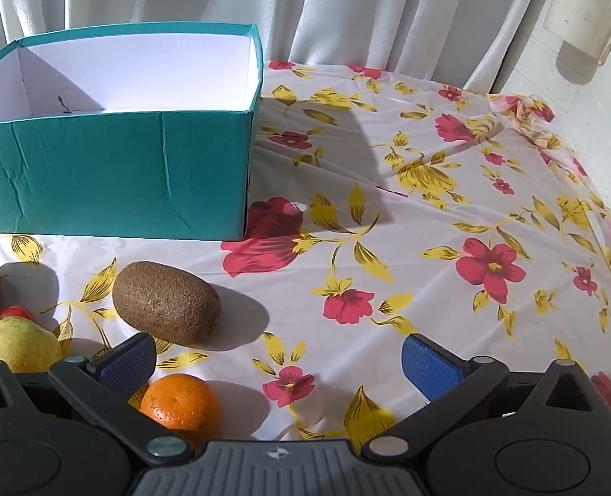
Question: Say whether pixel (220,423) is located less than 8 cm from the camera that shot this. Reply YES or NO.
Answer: NO.

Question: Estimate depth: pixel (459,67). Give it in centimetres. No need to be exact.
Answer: 57 cm.

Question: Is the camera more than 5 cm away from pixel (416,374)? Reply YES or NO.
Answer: YES.

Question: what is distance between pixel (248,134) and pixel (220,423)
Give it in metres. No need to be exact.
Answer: 0.16 m.

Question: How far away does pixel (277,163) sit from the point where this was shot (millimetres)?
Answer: 347 mm.

